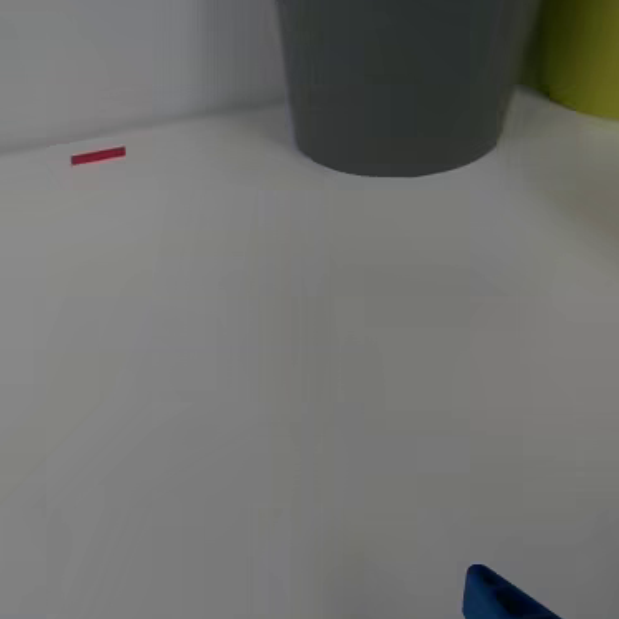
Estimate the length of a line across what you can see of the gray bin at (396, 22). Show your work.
Actual size ≈ 15.8 cm
Edges: (282, 23), (532, 23)
Size in pixels = 532 − 282 = 250 px
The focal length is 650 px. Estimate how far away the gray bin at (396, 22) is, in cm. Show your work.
Depth = focal length × actual size / size in pixels = 650 × 15.8 / 250 = 41.1 cm
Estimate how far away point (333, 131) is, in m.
0.459
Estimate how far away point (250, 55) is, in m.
0.554
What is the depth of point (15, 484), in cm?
28.6
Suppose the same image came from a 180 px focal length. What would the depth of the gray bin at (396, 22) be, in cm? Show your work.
Depth = focal length × actual size / size in pixels = 180 × 15.8 / 250 = 11.4 cm
